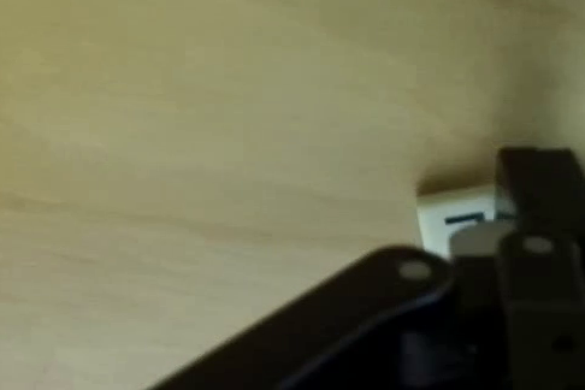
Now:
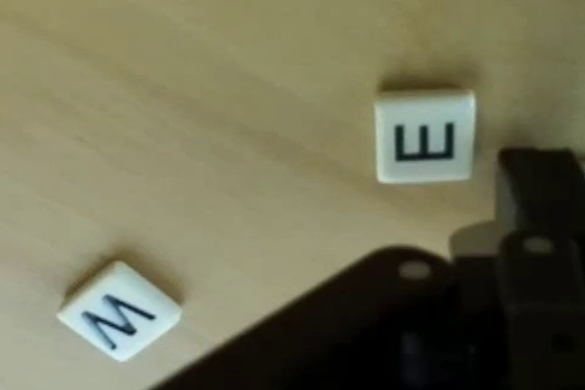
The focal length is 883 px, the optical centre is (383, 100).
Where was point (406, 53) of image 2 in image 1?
[425, 126]
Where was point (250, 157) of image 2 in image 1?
[328, 259]
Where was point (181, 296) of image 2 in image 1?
out of view
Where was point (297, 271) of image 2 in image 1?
hidden
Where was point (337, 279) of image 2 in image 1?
on the gripper
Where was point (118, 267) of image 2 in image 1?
hidden
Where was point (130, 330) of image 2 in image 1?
out of view
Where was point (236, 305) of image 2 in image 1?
out of view
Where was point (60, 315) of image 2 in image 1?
out of view
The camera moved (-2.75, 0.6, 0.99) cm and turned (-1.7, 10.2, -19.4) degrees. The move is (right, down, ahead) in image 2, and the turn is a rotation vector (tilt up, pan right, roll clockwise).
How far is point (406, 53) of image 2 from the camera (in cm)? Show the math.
In image 1: (425, 126)
Lens distortion: small
Without the rotation = (425, 126) rotated by (1.7, -10.2, 19.4) degrees = (263, 86)
Shift in x = 263 - 406 = -143 px
Pixels from centre = 263 - 383 = -120 px
Depth = (focal length × move right - pixels from centre × move ahead) / shift = (883 × (-2.75) - (-120) × 0.99) / (-143) = (-2428.25 - (-118.8)) / (-143) = -2309.45 / (-143) = 16.1 cm
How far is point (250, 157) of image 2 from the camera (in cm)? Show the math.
In image 1: (328, 259)
Lens distortion: small
Without the rotation = (328, 259) rotated by (1.7, -10.2, 19.4) degrees = (123, 182)
Shift in x = 123 - 250 = -127 px
Pixels from centre = 123 - 383 = -260 px
Depth = (focal length × move right - pixels from centre × move ahead) / shift = (883 × (-2.75) - (-260) × 0.99) / (-127) = (-2428.25 - (-257.4)) / (-127) = -2170.85 / (-127) = 17.1 cm
